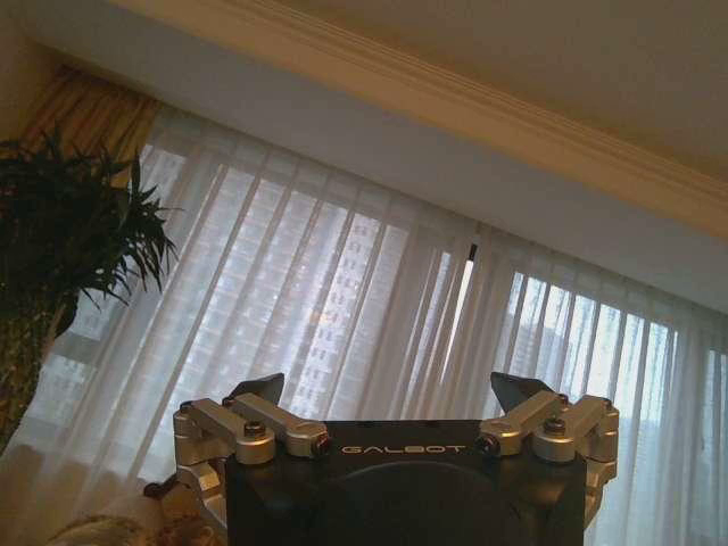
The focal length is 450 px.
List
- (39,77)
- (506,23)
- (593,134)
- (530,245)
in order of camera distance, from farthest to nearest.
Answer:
(530,245) → (39,77) → (593,134) → (506,23)

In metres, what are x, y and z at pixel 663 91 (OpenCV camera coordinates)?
(1.042, -0.645, 1.555)

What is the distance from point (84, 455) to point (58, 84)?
1.837 m

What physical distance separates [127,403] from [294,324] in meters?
0.883

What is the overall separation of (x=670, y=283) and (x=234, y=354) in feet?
7.744

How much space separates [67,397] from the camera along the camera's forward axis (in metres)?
2.141

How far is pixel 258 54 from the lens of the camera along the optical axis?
1.695 metres

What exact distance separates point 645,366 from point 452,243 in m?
1.378

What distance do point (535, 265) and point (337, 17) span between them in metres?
1.796

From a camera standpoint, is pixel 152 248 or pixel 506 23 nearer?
pixel 506 23

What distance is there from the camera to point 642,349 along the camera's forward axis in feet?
8.802

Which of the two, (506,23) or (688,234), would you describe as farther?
(688,234)

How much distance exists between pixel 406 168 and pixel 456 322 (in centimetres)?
93.8

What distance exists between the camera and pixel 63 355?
86.04 inches

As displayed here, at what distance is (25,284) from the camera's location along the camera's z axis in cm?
147.5

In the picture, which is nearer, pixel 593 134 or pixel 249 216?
pixel 593 134

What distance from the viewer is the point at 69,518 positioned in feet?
6.393

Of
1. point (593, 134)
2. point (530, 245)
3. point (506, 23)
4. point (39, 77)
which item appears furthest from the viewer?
point (530, 245)

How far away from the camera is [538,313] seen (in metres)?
2.660

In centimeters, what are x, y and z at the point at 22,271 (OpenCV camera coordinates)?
(-113.5, -1.5, 146.5)

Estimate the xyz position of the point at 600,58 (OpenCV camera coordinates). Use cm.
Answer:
(79.7, -74.0, 151.2)

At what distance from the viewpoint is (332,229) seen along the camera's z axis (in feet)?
8.283

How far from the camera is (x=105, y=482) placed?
6.772 ft
